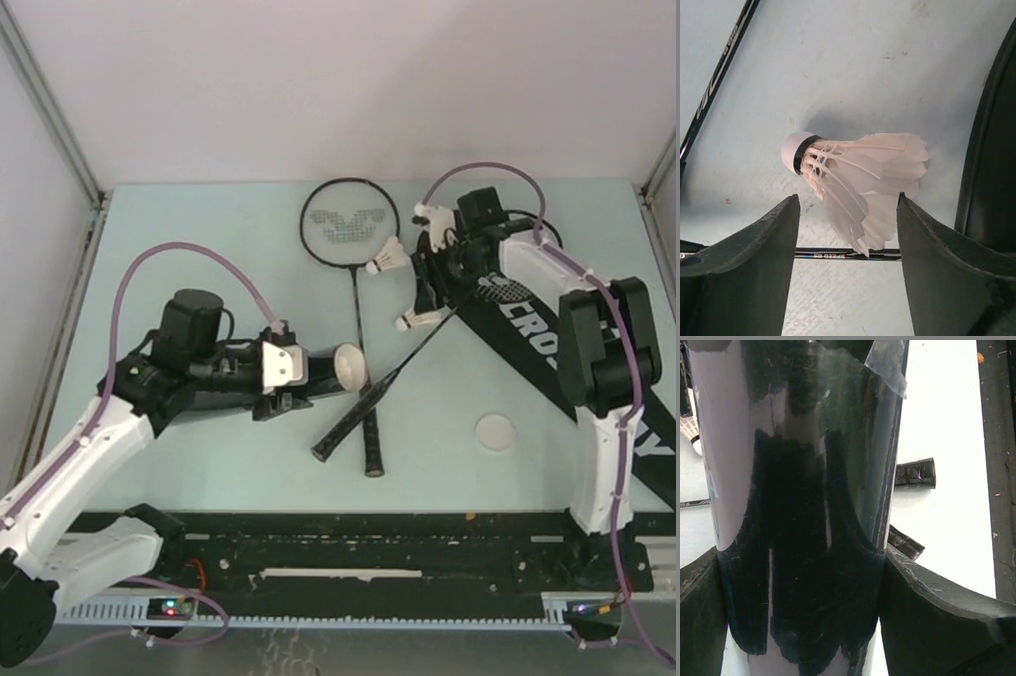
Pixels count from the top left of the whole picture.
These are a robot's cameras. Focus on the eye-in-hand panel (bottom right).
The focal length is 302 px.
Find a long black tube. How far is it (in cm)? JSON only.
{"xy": [804, 466], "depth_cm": 7.7}
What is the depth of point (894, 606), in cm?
10.7
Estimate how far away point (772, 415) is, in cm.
7.3
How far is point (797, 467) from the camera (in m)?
0.08
